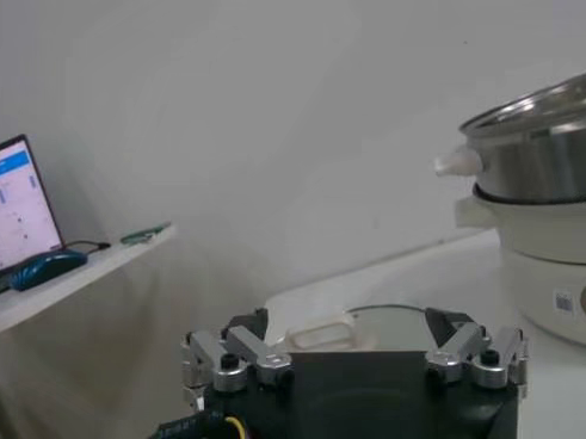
Query: how far away is the surface at x=118, y=189 from the camera in this shot
a) 1.50 metres
b) 0.86 metres
Result: b)
Query: In this picture, how far from the camera is the surface at x=24, y=363?
a) 1.06 metres
b) 0.56 metres
Result: a)
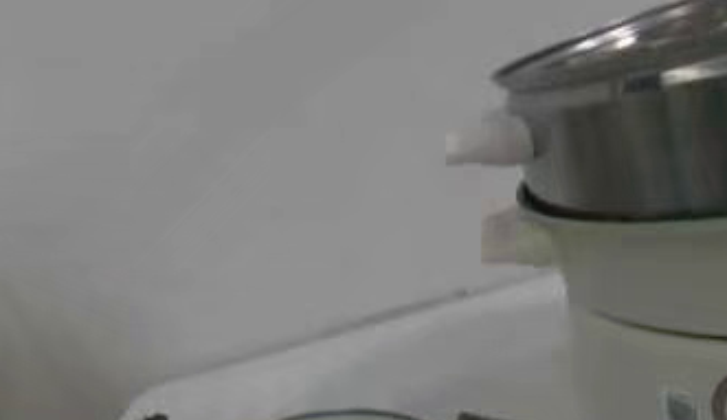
Query: how far away is the surface at x=594, y=166 from the camera in this shot
a) 0.17 metres
b) 0.70 metres
c) 0.35 metres
d) 1.41 metres
Result: c)
Query: In this picture, how far from the camera is the surface at x=670, y=218?
a) 0.22 metres
b) 0.15 metres
c) 0.48 metres
d) 0.32 metres
Result: d)
